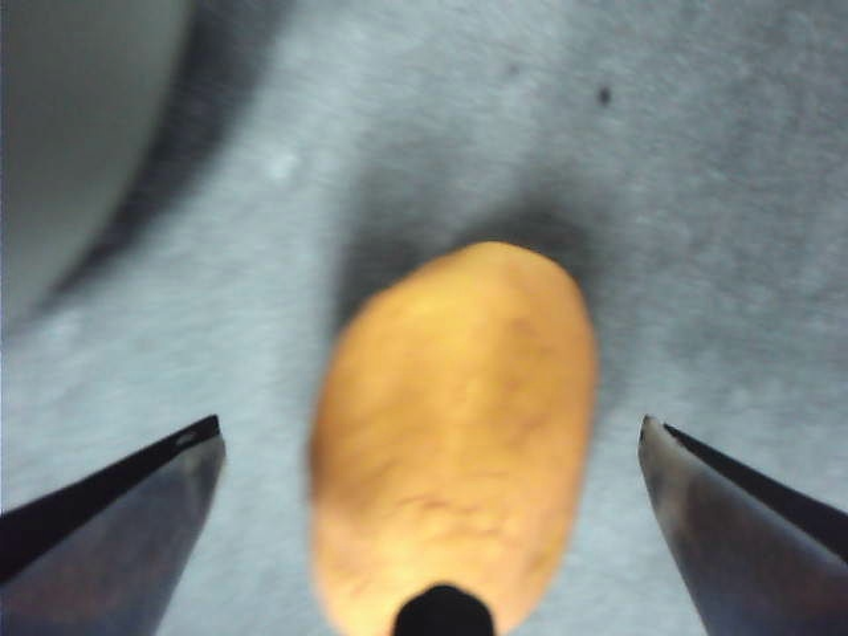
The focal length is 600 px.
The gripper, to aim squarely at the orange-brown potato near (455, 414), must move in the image up.
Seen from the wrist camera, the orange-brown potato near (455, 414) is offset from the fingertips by 0.004 meters to the right.
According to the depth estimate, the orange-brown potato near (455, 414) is 0.107 meters from the camera.
